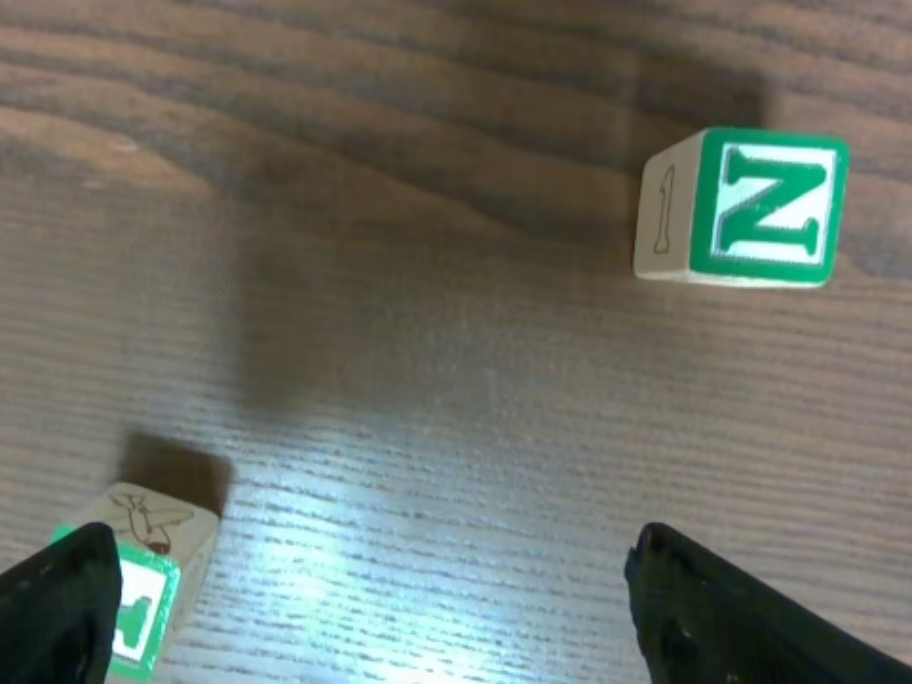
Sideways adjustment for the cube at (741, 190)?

7.5cm to the right

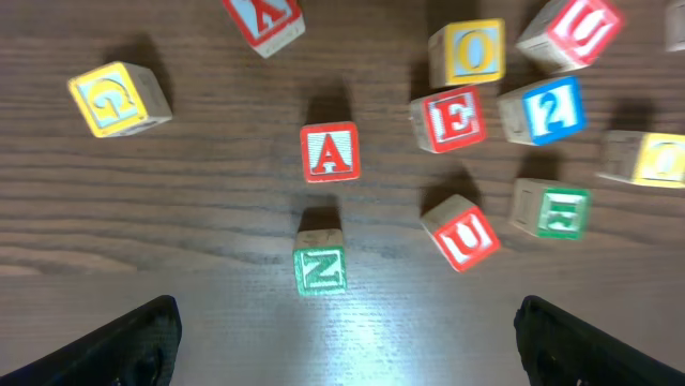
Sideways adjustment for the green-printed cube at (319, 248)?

1.4cm to the left

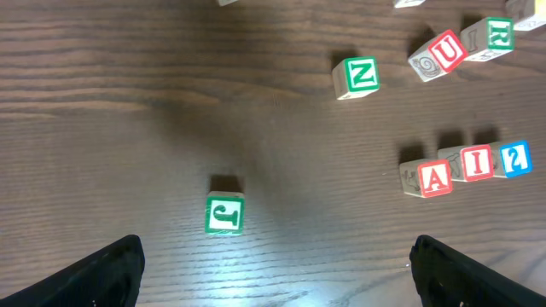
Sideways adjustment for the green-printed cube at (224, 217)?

3.9cm to the left

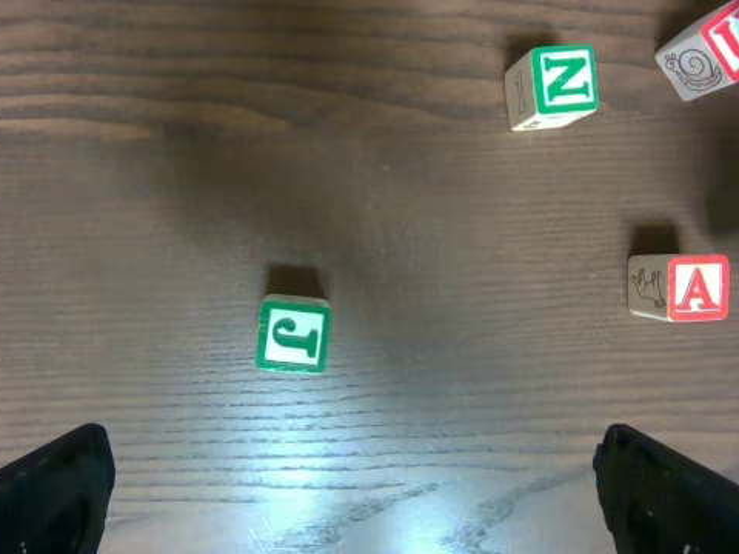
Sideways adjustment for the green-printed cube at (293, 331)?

2.4cm to the left

